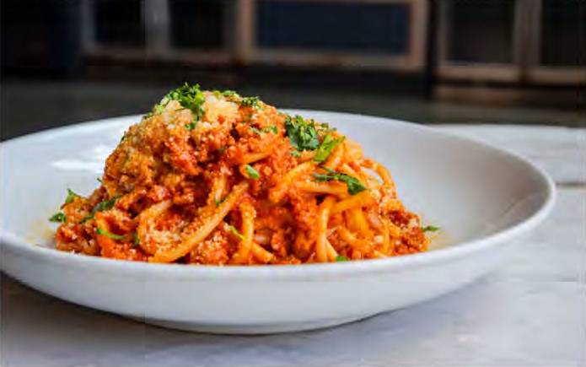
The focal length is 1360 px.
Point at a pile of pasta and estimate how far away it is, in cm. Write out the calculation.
Position in the image: (236, 192)
Opposite edges: (67, 192), (418, 219)
Size in the image = sqrt((418 - 67)^2 + (219 - 192)^2) = 352 px
Physical size: about 16.0 cm
Depth = focal length * physical size / size in the image = 1360 * 16.0 / 352 = 61.8 cm
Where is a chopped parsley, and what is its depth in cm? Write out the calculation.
Position in the image: (341, 178)
Opposite edges: (314, 173), (365, 188)
Size in the image = sqrt((365 - 314)^2 + (188 - 173)^2) = 53 px
Physical size: about 2.4 cm
Depth = focal length * physical size / size in the image = 1360 * 2.4 / 53 = 61.6 cm
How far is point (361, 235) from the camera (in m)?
0.629
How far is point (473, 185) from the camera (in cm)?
72.0
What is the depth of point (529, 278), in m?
0.630
